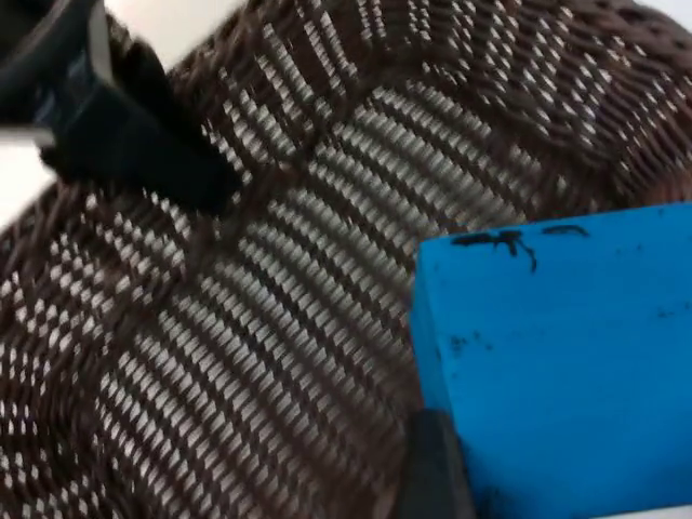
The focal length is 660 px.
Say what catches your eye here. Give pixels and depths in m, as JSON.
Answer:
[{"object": "large blue block", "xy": [562, 356], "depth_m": 0.109}]

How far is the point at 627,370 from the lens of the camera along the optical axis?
0.107 metres

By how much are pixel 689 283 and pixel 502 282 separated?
0.031m

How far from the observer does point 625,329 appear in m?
0.110

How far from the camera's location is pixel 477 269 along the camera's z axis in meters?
0.114

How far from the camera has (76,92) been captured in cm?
21.5

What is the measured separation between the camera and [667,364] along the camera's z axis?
107mm

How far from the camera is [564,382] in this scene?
107 millimetres

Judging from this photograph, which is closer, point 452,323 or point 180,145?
point 452,323

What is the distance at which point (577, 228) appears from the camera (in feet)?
0.382

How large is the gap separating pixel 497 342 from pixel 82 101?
0.546 ft

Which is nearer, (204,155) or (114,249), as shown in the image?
(204,155)

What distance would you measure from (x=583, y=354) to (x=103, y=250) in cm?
28.5

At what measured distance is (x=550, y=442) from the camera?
0.104 meters

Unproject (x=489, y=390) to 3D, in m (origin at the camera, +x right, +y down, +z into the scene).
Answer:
(0.023, 0.018, 0.107)

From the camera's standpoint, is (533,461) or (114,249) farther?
(114,249)

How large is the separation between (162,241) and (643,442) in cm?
29.5

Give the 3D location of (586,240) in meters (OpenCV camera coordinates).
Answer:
(0.042, -0.007, 0.115)
